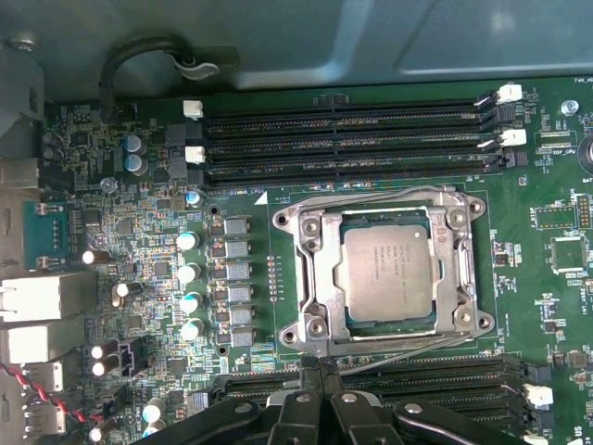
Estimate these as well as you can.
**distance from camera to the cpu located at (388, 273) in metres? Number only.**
0.166

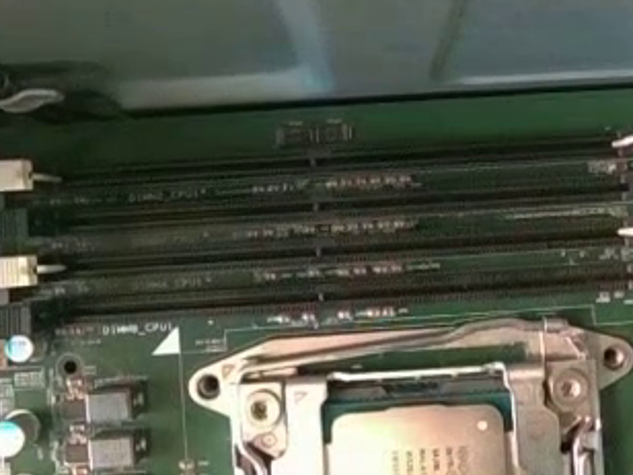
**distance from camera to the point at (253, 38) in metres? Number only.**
0.143

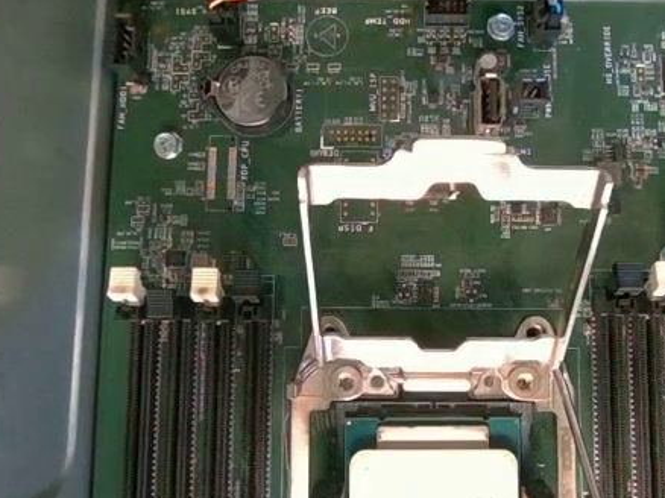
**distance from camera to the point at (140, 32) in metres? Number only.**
0.176

